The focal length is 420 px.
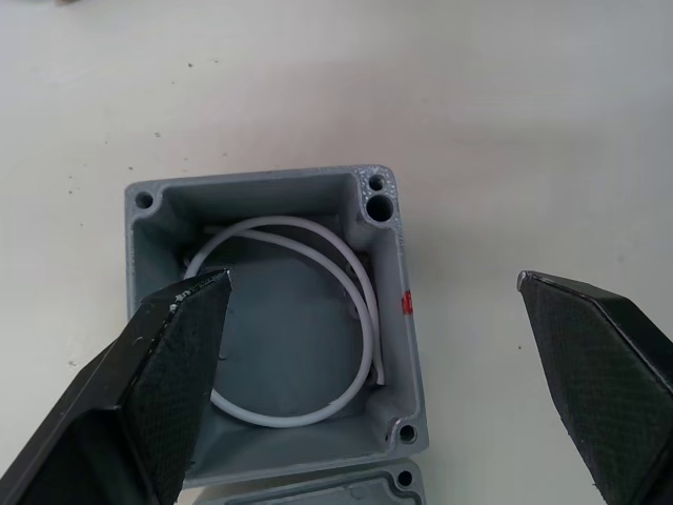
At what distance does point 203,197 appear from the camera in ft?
0.366

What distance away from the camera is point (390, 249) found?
0.369ft

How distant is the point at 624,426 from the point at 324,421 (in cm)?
8.2

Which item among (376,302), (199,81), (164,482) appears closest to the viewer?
(164,482)

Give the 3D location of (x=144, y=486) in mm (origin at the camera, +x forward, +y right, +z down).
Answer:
(61, -29, 35)

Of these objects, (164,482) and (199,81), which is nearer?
(164,482)

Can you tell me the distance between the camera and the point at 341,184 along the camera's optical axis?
0.116 metres

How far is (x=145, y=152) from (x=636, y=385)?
15.1 centimetres

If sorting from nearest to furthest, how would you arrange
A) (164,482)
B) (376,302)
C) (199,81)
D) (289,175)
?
(164,482) < (289,175) < (376,302) < (199,81)

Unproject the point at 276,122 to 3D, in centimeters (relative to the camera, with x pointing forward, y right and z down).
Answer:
(15.3, -2.3, -4.7)

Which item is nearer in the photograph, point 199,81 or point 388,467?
point 388,467

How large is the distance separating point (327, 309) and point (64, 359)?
8.6 centimetres

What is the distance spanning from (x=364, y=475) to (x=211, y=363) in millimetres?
62

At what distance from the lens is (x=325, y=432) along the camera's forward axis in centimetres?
11.8

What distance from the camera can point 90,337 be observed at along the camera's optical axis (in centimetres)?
13.3

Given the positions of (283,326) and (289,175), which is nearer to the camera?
(289,175)

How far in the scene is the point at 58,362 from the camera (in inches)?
5.16

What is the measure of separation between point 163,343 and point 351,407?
3.10 inches

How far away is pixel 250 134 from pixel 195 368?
0.099m

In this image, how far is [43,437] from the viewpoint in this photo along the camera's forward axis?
0.053 metres

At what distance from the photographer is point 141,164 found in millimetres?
145

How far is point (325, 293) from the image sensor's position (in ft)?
0.453

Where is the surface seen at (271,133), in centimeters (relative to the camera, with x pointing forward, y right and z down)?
(15.3, -2.4, -4.3)
